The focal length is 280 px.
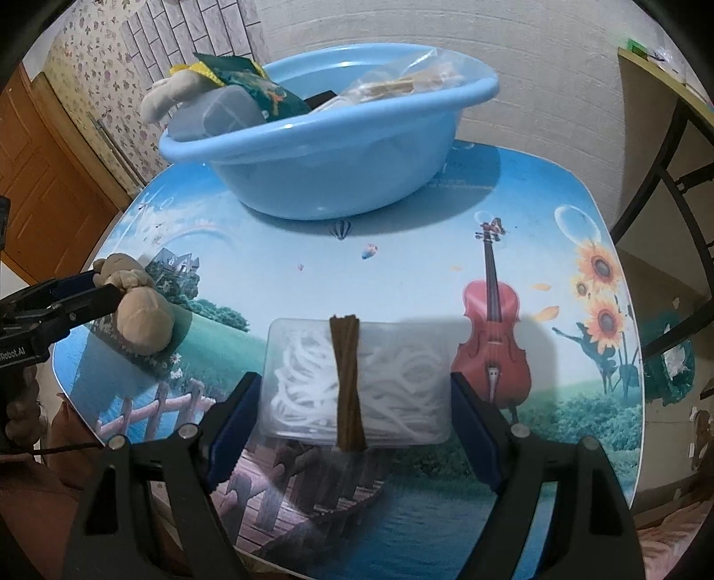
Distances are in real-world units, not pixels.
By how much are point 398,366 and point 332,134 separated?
0.311 feet

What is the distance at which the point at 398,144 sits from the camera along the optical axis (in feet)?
0.405

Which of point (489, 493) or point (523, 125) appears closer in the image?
point (489, 493)

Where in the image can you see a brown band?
(348, 379)

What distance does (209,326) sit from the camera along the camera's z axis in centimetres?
16.3

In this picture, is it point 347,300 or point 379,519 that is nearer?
point 379,519

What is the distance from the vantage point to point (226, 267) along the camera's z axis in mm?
187

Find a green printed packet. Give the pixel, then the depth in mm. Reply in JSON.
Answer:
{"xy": [255, 85], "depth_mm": 109}

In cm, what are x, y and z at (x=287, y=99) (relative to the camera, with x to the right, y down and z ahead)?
(-4.0, -12.0, 12.7)

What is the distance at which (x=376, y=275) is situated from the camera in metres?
0.164

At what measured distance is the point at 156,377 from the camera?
0.149 m

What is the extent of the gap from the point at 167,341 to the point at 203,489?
0.142 meters

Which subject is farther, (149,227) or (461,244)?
(149,227)

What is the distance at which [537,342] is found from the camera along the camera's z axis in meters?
0.129

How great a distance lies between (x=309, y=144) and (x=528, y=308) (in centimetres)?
14.7

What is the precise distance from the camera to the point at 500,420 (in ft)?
0.237

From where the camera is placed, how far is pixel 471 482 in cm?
10.0

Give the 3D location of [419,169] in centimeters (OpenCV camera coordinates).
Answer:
(4.0, -8.1, 15.3)

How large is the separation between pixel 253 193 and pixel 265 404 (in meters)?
0.130
